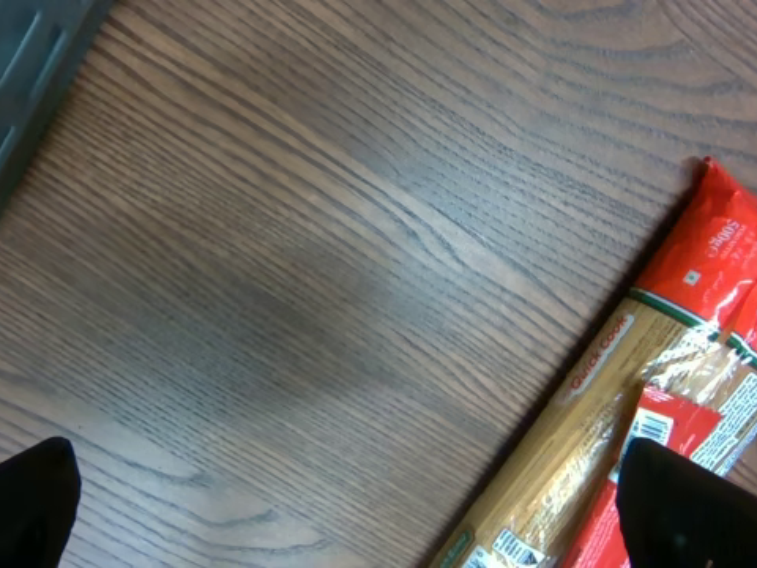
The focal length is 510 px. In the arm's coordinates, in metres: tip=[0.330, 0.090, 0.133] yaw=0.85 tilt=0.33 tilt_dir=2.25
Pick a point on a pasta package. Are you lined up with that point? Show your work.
Pasta package: at (723, 322)
Going straight down, the gripper lands at: (321, 317)
Error right in the picture ≈ 0.165 m
Error up in the picture ≈ 0.004 m
Picture right, in the arm's axes = (cos(yaw), sin(yaw)) = (cos(0.85), sin(0.85)) = (0.660, 0.751)
Picture up, in the arm's axes = (-sin(yaw), cos(yaw)) = (-0.751, 0.660)
Move = error right × picture right + error up × picture up = 0.165 × (0.660, 0.751) + 0.004 × (-0.751, 0.660) = (0.106, 0.127) m
Goal = tip + move = (0.330, 0.090) + (0.106, 0.127) = (0.436, 0.217) m
Length of the move = √(0.106² + 0.127²) = 0.165 m
Lined up (within 0.02 m)? 0.165 ≥ 0.02, so no
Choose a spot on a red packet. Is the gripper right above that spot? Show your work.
Red packet: at (677, 423)
Going straight down, the gripper lands at: (321, 317)
Error right in the picture ≈ 0.144 m
Error up in the picture ≈ -0.037 m
Picture right, in the arm's axes = (cos(yaw), sin(yaw)) = (cos(0.85), sin(0.85)) = (0.660, 0.751)
Picture up, in the arm's axes = (-sin(yaw), cos(yaw)) = (-0.751, 0.660)
Move = error right × picture right + error up × picture up = 0.144 × (0.660, 0.751) + (-0.037) × (-0.751, 0.660) = (0.123, 0.084) m
Goal = tip + move = (0.330, 0.090) + (0.123, 0.084) = (0.453, 0.174) m
Length of the move = √(0.123² + 0.084²) = 0.149 m
Lined up (within 0.02 m)? 0.149 ≥ 0.02, so no
